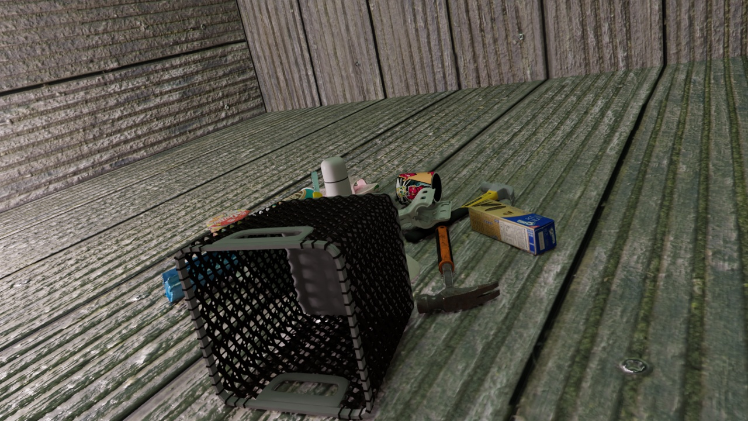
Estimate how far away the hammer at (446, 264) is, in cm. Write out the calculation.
Opposite edges: (444, 226), (444, 312)
Actual size across the line of sight ≈ 16.3 cm
Apparent size = 312 - 226 = 86 px
Focal length ≈ 540 px
Depth = focal length * actual size / apparent size = 540 * 16.3 / 86 = 102.3 cm
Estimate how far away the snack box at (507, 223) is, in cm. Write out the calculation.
Opposite edges: (469, 212), (556, 241)
Actual size across the line of sight ≈ 18.8 cm
Apparent size = sqrt((556 - 469)^2 + (241 - 212)^2) = 92 px
Depth = focal length * actual size / apparent size = 540 * 18.8 / 92 = 110.3 cm
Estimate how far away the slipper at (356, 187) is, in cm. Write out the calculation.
Opposite edges: (319, 188), (379, 184)
Actual size across the line of sight ≈ 17.5 cm
Apparent size = sqrt((379 - 319)^2 + (188 - 184)^2) = 60 px
Depth = focal length * actual size / apparent size = 540 * 17.5 / 60 = 157.5 cm
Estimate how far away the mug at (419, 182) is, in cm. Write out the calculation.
Opposite edges: (395, 188), (442, 188)
Actual size across the line of sight ≈ 12.2 cm
Apparent size = 442 - 395 = 47 px
Depth = focal length * actual size / apparent size = 540 * 12.2 / 47 = 140.2 cm
